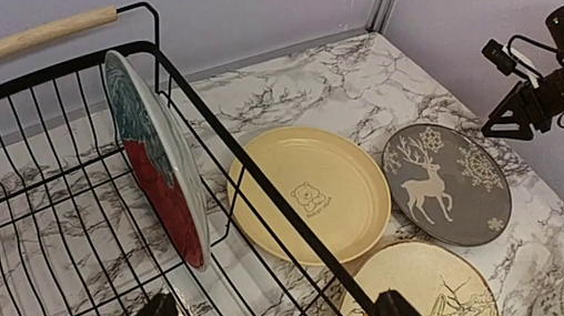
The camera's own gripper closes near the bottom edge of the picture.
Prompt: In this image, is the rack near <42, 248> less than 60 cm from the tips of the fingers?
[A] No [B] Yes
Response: B

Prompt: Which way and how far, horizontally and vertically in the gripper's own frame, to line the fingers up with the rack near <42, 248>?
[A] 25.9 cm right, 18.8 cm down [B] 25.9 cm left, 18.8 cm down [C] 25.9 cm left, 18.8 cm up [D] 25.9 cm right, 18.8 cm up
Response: B

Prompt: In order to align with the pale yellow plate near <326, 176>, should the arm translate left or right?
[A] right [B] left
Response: A

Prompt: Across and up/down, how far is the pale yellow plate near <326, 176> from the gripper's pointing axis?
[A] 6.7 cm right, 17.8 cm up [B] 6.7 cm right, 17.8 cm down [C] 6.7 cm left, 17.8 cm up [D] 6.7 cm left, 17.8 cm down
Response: B

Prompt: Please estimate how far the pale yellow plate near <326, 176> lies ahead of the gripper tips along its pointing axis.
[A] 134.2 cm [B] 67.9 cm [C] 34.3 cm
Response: C

